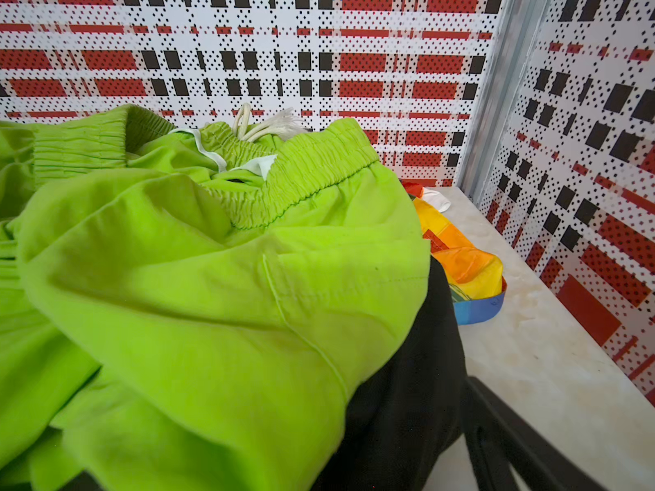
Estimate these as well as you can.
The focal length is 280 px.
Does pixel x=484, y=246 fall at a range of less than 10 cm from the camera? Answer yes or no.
no
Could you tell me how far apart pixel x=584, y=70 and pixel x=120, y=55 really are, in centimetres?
about 58.1 cm
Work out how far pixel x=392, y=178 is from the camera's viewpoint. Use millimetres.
about 189 mm
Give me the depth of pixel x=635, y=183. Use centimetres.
about 24.5 cm
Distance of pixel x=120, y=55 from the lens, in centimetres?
about 38.6 cm
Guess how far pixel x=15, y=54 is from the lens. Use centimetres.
about 38.0 cm
